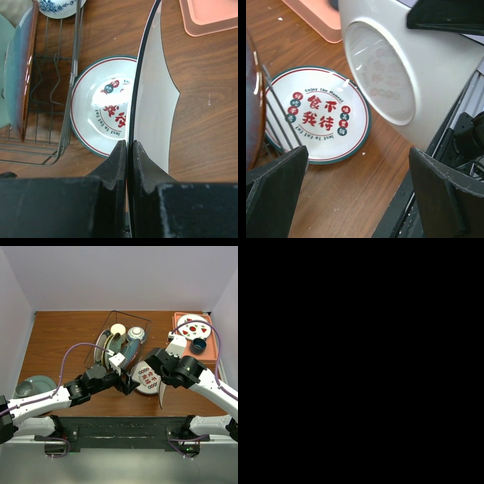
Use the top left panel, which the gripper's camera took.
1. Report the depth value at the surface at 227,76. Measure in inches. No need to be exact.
14
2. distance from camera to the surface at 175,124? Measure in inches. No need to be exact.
15
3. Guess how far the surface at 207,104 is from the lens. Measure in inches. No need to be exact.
15
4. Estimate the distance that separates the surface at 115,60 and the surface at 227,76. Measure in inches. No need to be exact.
9
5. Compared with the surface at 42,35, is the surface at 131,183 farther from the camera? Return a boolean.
false
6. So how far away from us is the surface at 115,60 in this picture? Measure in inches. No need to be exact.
15
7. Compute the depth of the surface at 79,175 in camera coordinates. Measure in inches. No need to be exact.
16
